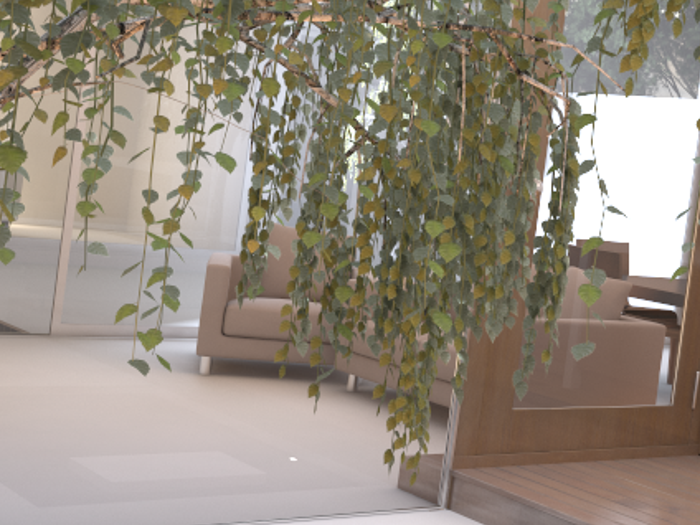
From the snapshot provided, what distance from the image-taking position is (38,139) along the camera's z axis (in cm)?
429

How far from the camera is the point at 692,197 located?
5.29m

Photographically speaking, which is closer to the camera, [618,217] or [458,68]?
[458,68]

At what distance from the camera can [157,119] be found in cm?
148

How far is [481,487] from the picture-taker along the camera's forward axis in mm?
4796

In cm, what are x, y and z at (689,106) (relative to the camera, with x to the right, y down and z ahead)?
(118, -59, 523)

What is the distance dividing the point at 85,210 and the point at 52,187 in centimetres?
254

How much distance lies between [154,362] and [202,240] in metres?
0.37

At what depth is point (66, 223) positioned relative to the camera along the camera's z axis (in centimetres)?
435

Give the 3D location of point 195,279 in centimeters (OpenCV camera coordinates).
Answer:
(-41, 5, 451)

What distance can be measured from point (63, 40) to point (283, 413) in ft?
11.2

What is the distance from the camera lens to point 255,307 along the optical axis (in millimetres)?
4596

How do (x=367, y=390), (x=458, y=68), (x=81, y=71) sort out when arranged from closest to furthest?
(x=81, y=71) < (x=458, y=68) < (x=367, y=390)

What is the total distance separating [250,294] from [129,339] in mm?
1708

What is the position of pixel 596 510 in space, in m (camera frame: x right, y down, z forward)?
(0.72, 0.78, 4.41)

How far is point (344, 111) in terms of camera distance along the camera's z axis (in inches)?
68.3

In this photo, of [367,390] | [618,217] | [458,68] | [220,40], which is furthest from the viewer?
[618,217]

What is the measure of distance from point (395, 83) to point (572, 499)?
252 cm

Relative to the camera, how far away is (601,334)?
5.18m

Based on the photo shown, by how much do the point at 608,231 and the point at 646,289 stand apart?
11.5 inches

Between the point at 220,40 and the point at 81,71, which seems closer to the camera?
the point at 81,71

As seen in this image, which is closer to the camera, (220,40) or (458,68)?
(220,40)

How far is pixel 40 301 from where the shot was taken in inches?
171
